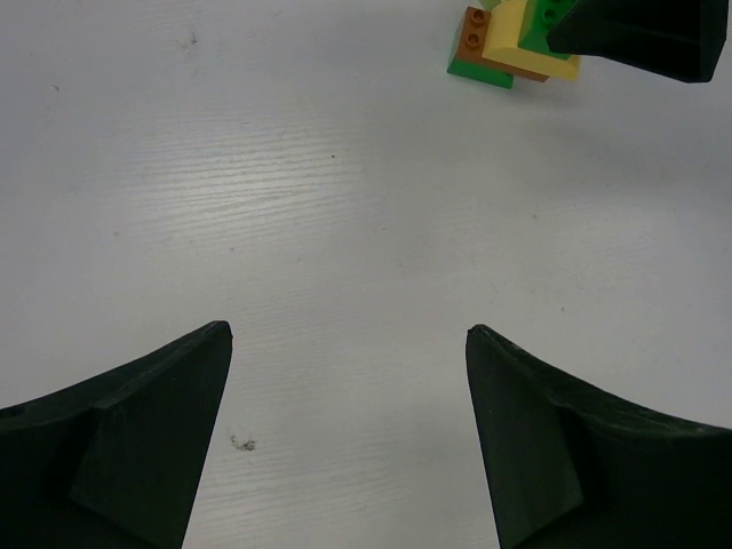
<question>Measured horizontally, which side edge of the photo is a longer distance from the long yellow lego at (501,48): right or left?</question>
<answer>Left.</answer>
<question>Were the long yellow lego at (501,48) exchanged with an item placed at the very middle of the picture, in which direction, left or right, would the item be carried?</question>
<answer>Right.</answer>
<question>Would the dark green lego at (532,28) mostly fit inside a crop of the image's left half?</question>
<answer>No.</answer>
